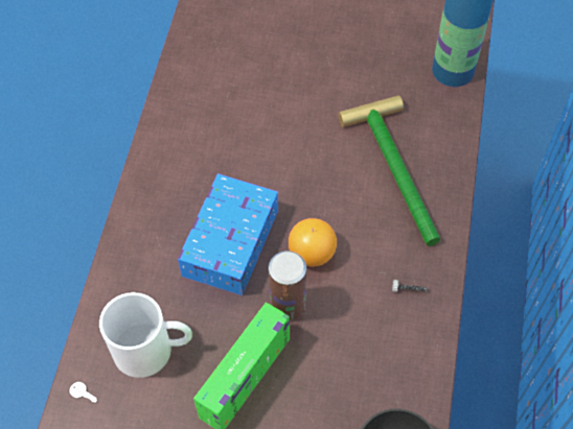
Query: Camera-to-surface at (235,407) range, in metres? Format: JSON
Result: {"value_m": 1.33}
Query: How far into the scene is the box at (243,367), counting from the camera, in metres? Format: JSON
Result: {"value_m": 1.29}
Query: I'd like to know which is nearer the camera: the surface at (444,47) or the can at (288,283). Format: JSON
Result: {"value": "can at (288,283)"}
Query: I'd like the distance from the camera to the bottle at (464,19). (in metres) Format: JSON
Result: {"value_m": 1.50}
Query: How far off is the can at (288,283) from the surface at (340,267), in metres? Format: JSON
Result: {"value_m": 0.18}
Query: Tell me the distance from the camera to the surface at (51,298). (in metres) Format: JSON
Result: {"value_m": 2.26}
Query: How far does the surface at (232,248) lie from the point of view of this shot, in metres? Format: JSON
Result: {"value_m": 1.42}
